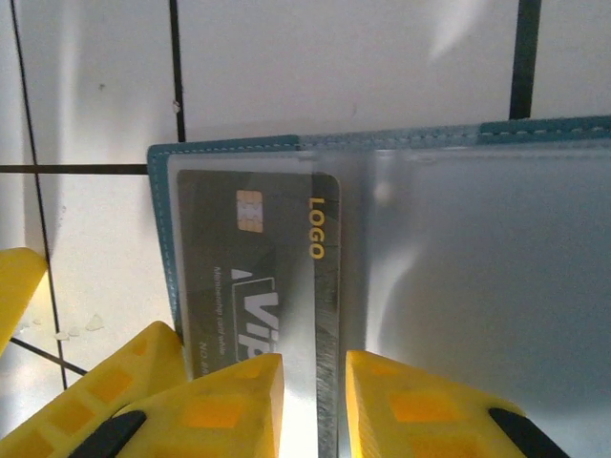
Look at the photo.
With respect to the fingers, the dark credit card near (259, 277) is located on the left.
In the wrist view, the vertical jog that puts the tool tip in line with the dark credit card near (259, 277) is 0.5 in up.
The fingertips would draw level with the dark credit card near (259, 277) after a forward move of 0.8 in.
